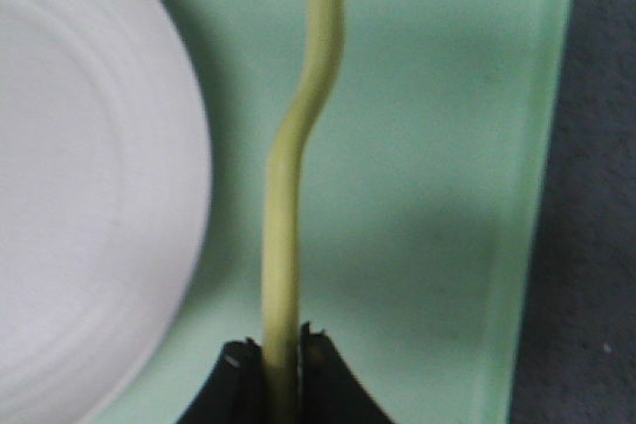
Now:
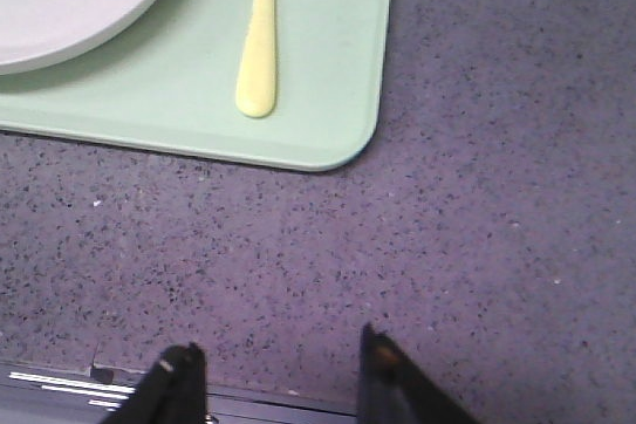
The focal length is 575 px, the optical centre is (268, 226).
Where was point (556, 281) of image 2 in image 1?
out of view
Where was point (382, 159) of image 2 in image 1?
out of view
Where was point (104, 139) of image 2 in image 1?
out of view
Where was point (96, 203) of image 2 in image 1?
out of view
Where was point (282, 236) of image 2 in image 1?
out of view
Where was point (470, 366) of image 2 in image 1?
out of view
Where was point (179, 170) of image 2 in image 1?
out of view
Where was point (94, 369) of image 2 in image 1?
out of view
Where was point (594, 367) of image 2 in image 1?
out of view
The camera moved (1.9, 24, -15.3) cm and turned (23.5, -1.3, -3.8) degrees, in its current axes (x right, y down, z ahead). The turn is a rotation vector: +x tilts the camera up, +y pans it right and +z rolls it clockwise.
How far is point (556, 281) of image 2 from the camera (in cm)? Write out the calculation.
Same point in image 1: out of view, so can't triangulate
Estimated depth ≈ 28.3 cm
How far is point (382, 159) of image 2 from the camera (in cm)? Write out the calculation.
Same point in image 1: out of view, so can't triangulate
Estimated depth ≈ 31.0 cm
